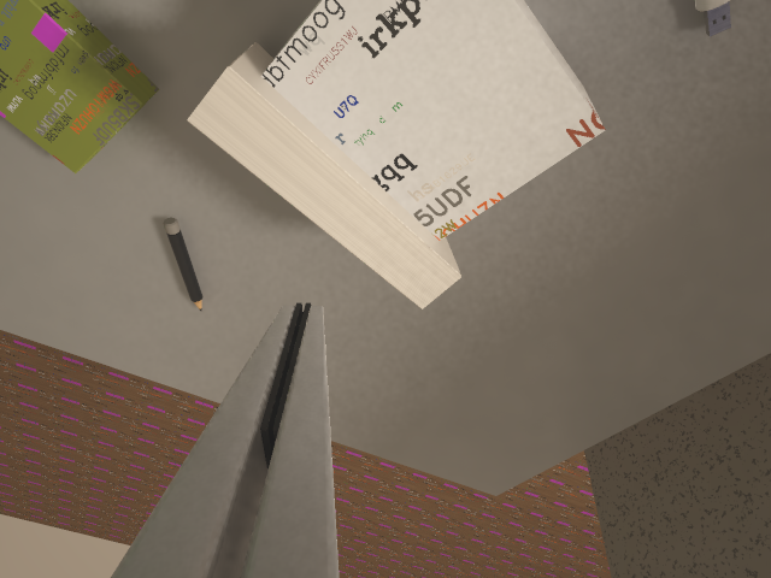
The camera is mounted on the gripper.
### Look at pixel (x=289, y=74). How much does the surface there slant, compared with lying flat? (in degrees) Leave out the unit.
0

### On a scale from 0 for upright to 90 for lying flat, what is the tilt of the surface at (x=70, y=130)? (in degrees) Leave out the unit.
90

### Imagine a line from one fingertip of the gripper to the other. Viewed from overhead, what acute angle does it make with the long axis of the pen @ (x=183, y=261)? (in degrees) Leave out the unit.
89

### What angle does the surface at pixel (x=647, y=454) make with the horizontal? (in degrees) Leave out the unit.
90

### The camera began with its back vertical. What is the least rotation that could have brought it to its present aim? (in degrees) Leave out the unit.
45

